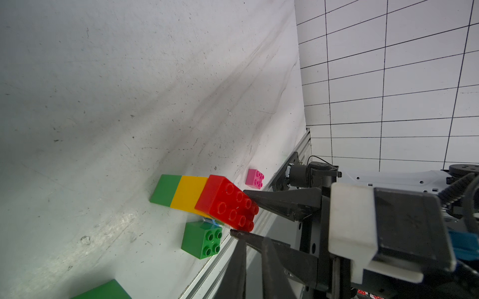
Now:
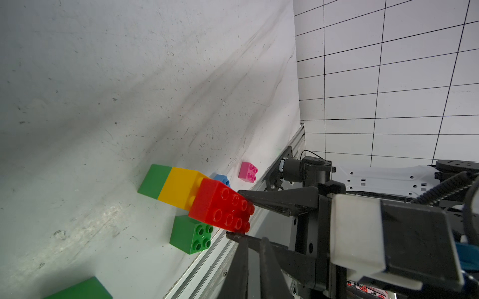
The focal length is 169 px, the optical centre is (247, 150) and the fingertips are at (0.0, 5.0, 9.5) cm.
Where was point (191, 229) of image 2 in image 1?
[201, 234]
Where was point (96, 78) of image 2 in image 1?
[117, 98]
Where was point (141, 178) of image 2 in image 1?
[153, 188]
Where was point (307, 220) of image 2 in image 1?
[311, 224]
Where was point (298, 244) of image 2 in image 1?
[303, 248]
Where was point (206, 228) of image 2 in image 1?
[215, 233]
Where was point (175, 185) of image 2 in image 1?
[186, 192]
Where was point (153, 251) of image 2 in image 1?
[166, 256]
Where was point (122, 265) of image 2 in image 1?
[139, 269]
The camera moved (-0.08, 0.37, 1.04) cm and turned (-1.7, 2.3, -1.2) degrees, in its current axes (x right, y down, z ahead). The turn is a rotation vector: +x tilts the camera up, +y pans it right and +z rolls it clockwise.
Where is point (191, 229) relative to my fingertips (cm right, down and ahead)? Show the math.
Match in image 1: (201, 234)
Lens distortion: small
With the camera's turn undone = (201, 234) rotated by (1.7, -2.3, 1.2) degrees = (193, 228)
Disparity in x = 193 − 191 = 2 px, too small to triangulate
Estimated depth ≈ 19.8 cm
Right of the camera ≈ -6.6 cm
Down from the camera ≈ 8.7 cm
Offset = (right, down, depth) − fingertips = (-6.6, 8.7, 19.8) − (0.0, 5.0, 9.5) = (-6.6, 3.7, 10.3) cm
Between the fingers? no
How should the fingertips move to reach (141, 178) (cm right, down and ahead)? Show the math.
Match in image 1: (153, 188)
Lens distortion: small
With the camera's turn undone = (153, 188) rotated by (1.7, -2.3, 1.2) degrees = (144, 182)
Disparity in y = 182 − 178 = 4 px, too small to triangulate
Estimated depth ≈ 17.9 cm
Right of the camera ≈ -11.4 cm
Down from the camera ≈ 2.8 cm
Offset = (right, down, depth) − fingertips = (-11.4, 2.8, 17.9) − (0.0, 5.0, 9.5) = (-11.4, -2.2, 8.4) cm
Between the fingers? no
